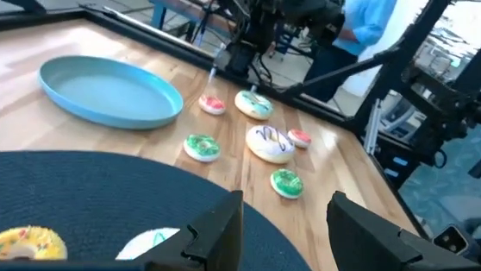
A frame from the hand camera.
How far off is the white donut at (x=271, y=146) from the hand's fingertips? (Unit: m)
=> 0.336 m.
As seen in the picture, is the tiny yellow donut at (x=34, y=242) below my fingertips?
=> Yes.
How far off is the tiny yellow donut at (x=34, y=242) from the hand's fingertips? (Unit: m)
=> 0.193 m.
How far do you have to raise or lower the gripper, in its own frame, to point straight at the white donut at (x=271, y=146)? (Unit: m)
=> Down by 0.079 m.
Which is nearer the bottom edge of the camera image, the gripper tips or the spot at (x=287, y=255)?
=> The spot at (x=287, y=255).
